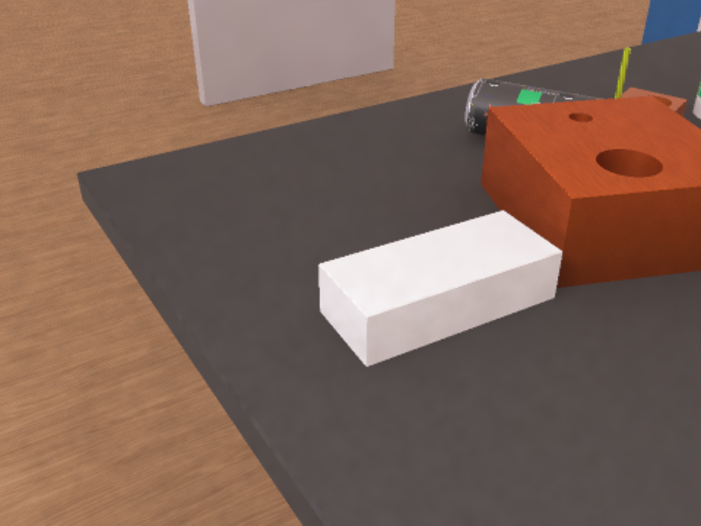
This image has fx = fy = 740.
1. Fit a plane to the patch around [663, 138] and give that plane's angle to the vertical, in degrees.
90
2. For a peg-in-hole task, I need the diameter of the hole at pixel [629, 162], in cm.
4.6
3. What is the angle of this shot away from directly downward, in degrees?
57
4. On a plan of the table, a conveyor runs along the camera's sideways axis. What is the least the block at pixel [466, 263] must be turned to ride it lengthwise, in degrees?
28
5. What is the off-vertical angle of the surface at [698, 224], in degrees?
0
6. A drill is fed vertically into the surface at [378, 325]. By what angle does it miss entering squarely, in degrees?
90
